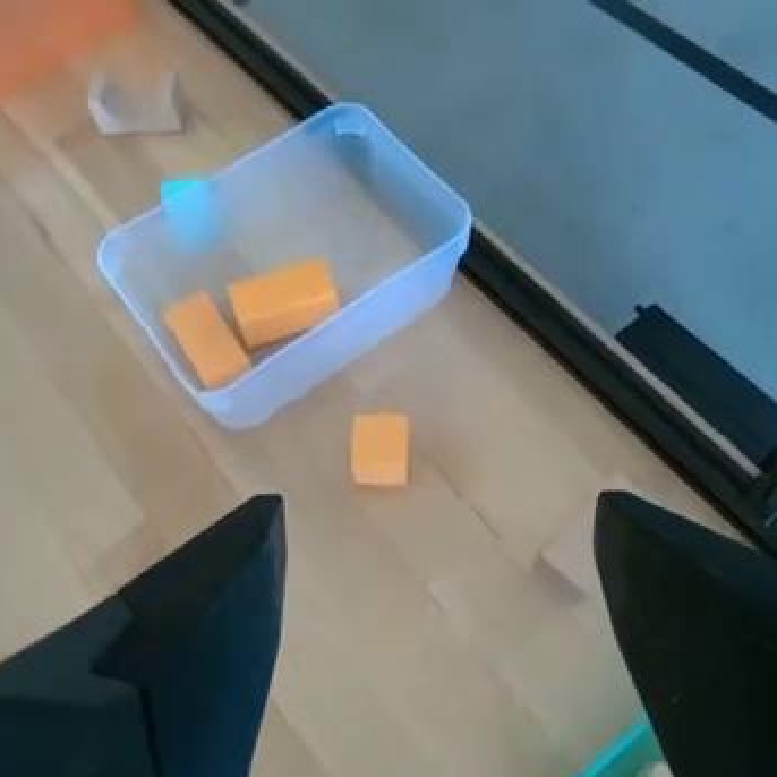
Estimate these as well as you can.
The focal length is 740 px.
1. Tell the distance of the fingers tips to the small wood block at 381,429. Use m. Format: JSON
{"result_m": 0.291}
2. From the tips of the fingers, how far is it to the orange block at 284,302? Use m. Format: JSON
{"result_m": 0.348}
